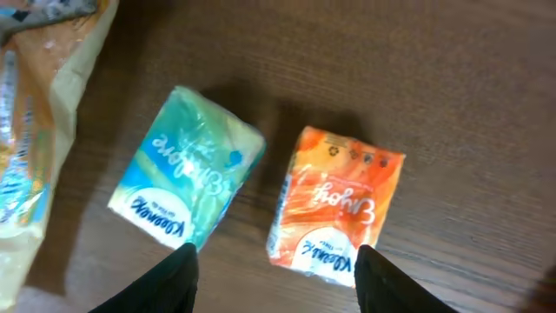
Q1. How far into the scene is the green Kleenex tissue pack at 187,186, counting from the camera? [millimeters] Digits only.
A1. 142

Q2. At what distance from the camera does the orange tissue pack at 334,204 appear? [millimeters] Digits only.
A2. 141

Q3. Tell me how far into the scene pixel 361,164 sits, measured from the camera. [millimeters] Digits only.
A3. 139

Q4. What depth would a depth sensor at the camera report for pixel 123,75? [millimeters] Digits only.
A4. 168

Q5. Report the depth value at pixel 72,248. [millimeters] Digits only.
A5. 172

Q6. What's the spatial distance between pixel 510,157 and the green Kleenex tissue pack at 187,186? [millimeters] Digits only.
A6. 188

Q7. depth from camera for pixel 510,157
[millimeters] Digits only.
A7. 168

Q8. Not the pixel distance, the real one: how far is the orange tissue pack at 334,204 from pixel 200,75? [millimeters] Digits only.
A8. 107

